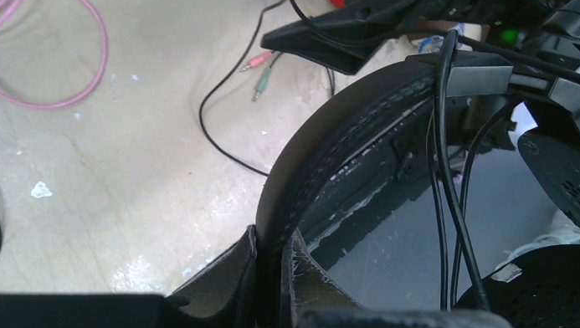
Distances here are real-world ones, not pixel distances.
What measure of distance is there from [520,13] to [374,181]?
0.310 metres

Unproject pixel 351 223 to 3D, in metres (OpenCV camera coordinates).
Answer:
(0.093, 0.090, 0.536)

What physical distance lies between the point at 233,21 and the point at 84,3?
6.30 inches

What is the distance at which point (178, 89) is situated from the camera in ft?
1.390

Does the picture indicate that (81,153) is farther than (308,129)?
Yes

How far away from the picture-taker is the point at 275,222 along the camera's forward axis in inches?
4.38

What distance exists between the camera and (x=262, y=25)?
465mm

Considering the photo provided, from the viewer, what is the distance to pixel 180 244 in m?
0.435

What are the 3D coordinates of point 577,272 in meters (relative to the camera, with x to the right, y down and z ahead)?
(0.140, 0.052, 0.169)

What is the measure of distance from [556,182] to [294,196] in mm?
134

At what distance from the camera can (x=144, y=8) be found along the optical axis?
402 mm

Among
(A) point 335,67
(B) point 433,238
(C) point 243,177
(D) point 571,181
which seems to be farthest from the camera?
(B) point 433,238

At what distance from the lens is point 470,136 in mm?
505

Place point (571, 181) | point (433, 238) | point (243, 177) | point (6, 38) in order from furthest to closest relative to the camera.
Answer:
point (433, 238)
point (243, 177)
point (6, 38)
point (571, 181)

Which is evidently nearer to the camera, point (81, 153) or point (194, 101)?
point (81, 153)

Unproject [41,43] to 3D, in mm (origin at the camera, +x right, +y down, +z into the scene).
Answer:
(-247, -119, 362)

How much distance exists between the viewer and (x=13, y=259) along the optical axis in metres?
0.361

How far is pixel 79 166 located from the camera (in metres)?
0.383

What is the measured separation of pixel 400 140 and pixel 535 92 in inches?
17.90

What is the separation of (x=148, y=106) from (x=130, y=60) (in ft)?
0.171

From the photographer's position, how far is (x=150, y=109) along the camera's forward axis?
1.348 ft

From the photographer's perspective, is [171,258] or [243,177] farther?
[243,177]

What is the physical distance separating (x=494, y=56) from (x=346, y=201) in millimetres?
430
